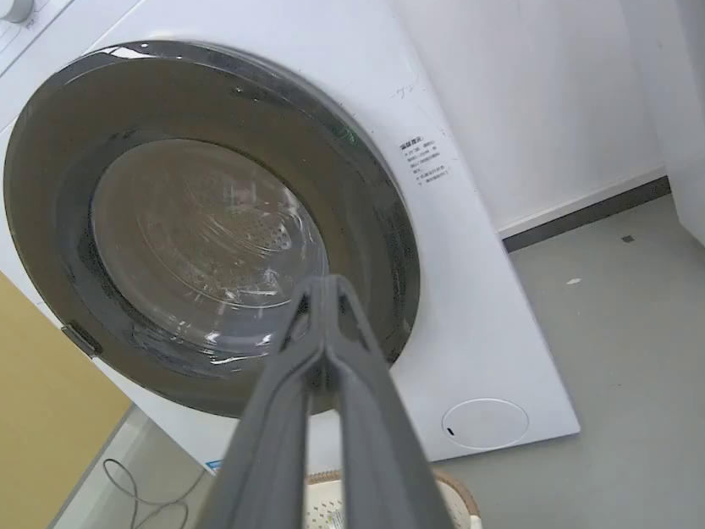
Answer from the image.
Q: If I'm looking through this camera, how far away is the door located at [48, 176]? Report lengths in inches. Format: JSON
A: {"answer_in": 16.4}
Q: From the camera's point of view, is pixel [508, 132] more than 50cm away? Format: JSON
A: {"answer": true}
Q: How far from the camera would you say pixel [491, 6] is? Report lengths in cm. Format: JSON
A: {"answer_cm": 77.3}
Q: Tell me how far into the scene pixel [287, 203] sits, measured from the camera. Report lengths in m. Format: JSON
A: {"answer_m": 0.470}
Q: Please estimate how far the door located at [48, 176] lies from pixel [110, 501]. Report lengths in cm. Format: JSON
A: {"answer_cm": 100.3}
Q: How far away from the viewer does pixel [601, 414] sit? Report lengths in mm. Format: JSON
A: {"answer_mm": 628}
